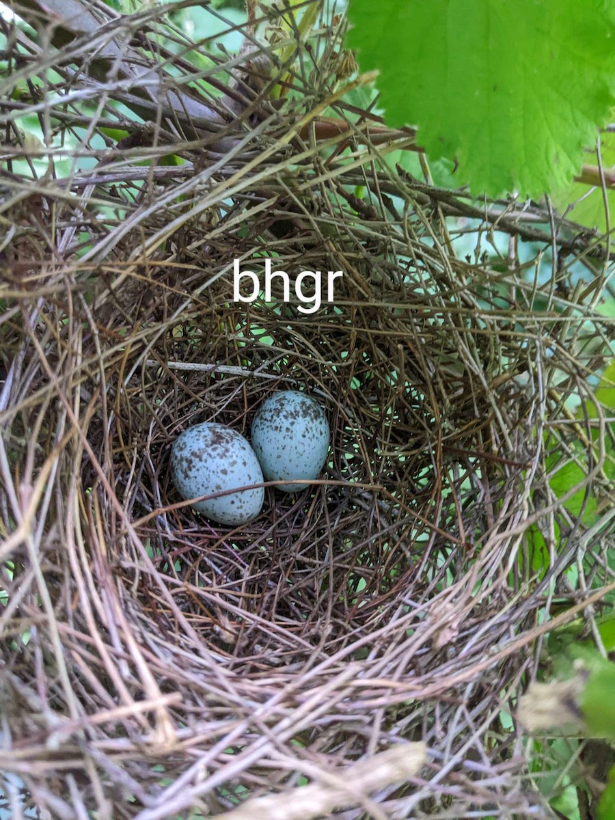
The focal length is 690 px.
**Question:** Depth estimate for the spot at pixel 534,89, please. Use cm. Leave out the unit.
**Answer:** 11.5

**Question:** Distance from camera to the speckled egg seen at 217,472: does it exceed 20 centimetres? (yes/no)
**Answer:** No

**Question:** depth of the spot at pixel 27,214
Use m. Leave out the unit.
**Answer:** 0.111

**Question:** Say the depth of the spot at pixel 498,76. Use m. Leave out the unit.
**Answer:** 0.114

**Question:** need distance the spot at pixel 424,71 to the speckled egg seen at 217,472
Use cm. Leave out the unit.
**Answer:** 8.3

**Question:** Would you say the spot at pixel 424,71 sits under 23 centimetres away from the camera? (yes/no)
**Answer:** Yes

